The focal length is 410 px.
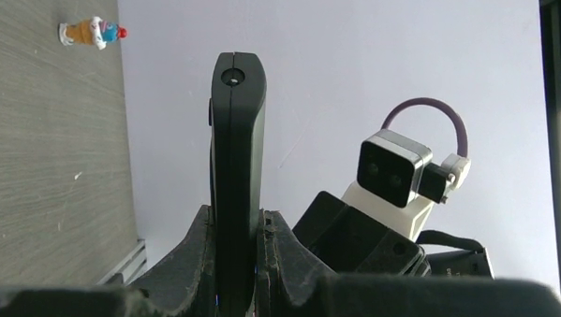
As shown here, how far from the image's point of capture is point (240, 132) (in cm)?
9.3

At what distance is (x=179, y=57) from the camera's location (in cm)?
83.4

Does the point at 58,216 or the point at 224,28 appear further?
the point at 224,28

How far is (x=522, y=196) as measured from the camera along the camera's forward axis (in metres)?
0.939

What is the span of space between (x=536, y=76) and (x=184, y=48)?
0.780 m

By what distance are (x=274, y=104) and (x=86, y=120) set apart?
40.6cm

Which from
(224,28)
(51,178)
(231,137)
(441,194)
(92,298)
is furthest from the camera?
(224,28)

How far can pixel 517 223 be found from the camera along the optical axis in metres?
0.937

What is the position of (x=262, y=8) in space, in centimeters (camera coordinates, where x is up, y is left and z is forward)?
(31.7, 3.9, 85.8)

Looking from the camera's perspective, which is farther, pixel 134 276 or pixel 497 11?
pixel 497 11

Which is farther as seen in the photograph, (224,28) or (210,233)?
(224,28)

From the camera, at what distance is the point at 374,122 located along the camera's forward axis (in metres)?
0.891

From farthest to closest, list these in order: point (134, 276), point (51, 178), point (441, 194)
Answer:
1. point (134, 276)
2. point (51, 178)
3. point (441, 194)

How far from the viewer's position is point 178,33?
0.834 meters

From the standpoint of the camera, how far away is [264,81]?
99mm

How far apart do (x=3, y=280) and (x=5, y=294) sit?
1.228 feet

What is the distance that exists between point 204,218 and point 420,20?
902 millimetres

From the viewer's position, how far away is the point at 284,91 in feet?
2.835

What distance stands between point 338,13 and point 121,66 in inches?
18.41

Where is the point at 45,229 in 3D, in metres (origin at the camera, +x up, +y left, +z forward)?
(-0.075, 0.249, 0.408)

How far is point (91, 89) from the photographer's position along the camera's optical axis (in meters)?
0.594

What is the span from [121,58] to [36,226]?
0.490 metres

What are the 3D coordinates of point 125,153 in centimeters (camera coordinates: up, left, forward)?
(0.9, 30.0, 76.4)
